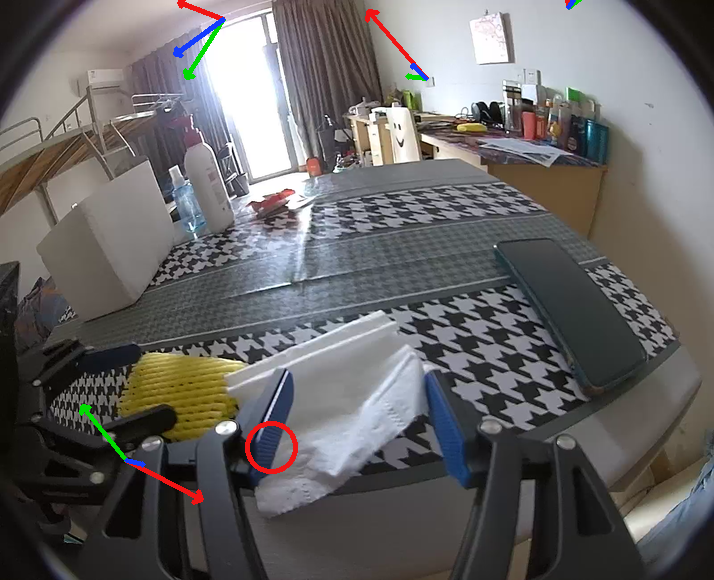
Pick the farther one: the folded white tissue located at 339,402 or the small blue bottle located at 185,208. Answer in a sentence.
The small blue bottle is further away.
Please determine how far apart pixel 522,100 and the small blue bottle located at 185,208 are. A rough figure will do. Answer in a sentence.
I'd say 1137 mm.
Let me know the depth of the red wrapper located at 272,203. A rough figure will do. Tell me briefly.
Estimated at 364 mm.
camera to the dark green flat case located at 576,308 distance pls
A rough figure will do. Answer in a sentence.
It's roughly 148 mm from the lens.
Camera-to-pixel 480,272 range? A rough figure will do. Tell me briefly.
210 mm, roughly.
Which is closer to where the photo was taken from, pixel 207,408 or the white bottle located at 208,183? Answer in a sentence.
Pixel 207,408 sits closer.
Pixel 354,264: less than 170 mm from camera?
No.
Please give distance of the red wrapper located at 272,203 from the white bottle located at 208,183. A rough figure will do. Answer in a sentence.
I'd say 103 mm.
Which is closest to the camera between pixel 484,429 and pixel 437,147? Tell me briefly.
pixel 484,429
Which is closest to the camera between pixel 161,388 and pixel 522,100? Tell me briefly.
Should be pixel 161,388.
